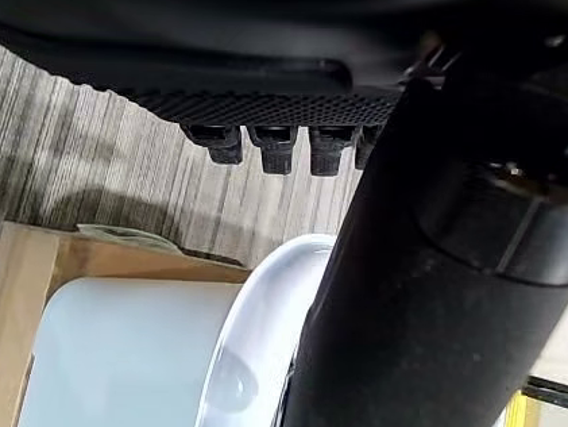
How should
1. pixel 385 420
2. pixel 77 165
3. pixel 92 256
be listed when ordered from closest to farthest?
pixel 385 420, pixel 92 256, pixel 77 165

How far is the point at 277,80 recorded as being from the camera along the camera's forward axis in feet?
0.203

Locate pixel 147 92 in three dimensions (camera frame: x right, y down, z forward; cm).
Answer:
(-2.4, -2.2, 7.5)

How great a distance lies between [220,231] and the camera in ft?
2.308

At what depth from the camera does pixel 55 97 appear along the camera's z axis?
0.506 meters

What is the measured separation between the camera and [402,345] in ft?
0.236

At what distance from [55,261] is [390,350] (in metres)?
0.370

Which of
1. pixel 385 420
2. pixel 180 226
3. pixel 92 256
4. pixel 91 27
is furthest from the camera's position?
pixel 180 226

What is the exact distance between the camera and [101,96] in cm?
54.0

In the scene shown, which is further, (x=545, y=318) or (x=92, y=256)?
(x=92, y=256)

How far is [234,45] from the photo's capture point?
5.6 cm

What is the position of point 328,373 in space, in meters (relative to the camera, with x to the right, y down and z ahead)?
(0.009, 0.032, 0.082)

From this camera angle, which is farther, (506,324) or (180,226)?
(180,226)

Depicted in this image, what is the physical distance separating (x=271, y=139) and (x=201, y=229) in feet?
1.823

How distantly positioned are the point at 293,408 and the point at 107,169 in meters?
0.531

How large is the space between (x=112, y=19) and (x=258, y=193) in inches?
27.65

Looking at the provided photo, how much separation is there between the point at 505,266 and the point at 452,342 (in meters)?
0.017

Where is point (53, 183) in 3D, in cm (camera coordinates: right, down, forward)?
(-27.8, -3.7, 51.4)

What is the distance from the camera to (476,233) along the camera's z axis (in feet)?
0.197

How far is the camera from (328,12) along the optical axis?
4.9 cm

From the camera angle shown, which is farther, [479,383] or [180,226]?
[180,226]

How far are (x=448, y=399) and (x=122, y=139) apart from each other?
0.566 meters

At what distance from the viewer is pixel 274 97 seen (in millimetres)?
75
